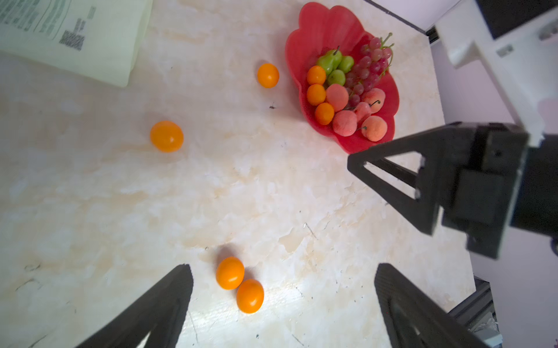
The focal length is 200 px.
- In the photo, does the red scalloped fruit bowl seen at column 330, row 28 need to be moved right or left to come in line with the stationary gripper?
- left
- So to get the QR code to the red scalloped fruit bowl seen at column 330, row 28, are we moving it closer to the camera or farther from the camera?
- farther
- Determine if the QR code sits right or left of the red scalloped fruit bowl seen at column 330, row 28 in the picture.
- left
